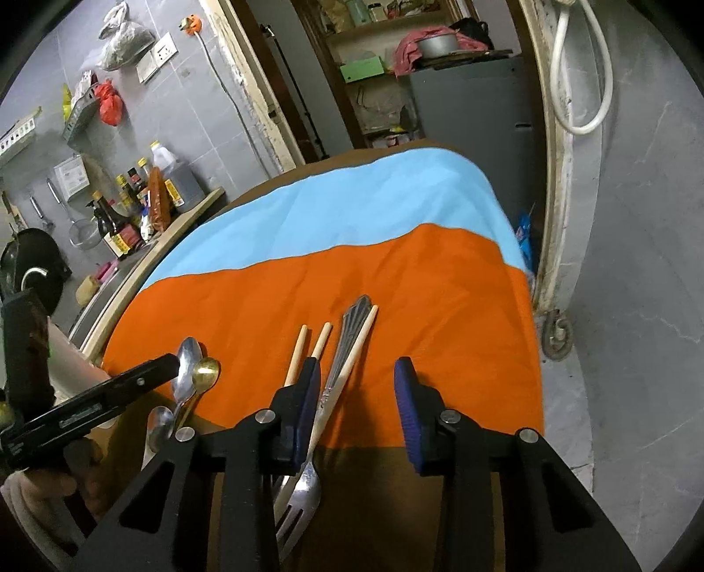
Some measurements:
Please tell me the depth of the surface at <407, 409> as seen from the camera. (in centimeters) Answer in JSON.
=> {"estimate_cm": 8.8}
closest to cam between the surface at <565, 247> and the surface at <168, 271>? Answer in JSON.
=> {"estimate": "surface at <168, 271>"}
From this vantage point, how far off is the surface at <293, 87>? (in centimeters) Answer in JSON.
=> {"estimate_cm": 134.3}
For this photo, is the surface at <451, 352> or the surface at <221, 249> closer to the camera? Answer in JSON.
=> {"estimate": "surface at <451, 352>"}
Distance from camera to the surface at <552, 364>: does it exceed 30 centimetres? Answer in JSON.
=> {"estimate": true}
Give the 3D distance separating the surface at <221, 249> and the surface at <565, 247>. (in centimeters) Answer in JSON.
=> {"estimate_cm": 87.8}
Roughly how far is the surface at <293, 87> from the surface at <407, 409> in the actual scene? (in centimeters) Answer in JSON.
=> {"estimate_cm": 192.7}
